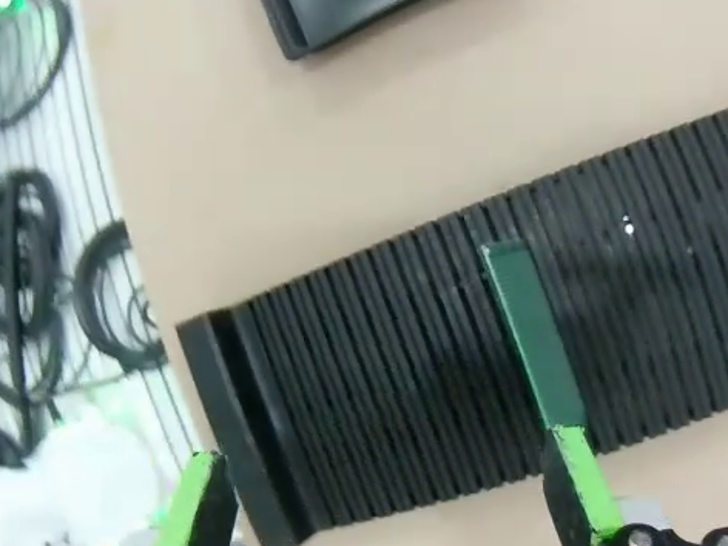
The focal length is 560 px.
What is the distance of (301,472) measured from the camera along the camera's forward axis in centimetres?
37.8

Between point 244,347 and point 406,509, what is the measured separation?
0.16 m

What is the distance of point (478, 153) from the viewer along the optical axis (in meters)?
0.36

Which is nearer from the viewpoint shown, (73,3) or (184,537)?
(184,537)

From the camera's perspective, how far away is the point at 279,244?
0.41m

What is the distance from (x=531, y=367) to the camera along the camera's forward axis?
29.6cm

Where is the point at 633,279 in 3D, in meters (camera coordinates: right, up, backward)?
(0.165, -0.003, -0.315)

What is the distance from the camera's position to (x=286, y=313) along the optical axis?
38.2 cm

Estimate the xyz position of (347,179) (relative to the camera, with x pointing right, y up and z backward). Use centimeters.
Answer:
(-1.2, 6.6, -39.0)

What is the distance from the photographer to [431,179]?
14.62 inches

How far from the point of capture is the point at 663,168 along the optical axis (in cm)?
30.5

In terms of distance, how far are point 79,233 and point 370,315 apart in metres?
0.49

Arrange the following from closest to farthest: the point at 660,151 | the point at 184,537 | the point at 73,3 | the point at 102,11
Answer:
the point at 184,537 < the point at 660,151 < the point at 102,11 < the point at 73,3

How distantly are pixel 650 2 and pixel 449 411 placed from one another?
1.036ft

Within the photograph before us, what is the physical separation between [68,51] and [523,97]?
651 mm

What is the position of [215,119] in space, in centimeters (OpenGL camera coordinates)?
(-12.0, 12.3, -42.5)

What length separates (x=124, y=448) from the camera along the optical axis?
0.60 meters

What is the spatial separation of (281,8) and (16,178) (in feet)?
1.64

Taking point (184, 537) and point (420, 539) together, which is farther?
point (420, 539)

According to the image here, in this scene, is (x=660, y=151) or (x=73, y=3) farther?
(x=73, y=3)

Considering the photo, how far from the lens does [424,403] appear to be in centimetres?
35.6

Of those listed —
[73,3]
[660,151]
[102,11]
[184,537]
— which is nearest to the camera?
[184,537]

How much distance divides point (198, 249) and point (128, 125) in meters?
0.14
